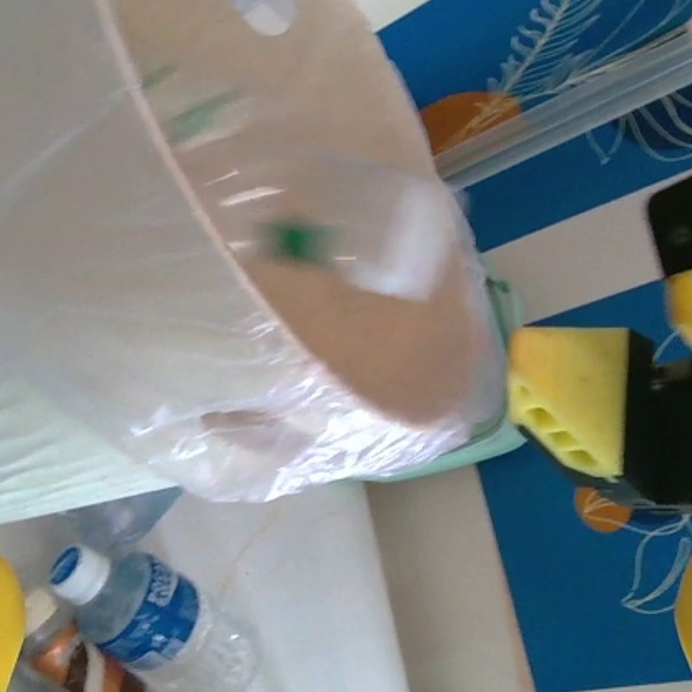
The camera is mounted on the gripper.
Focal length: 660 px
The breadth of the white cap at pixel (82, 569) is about 3.1 centimeters.
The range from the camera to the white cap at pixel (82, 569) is 38.8 centimeters.
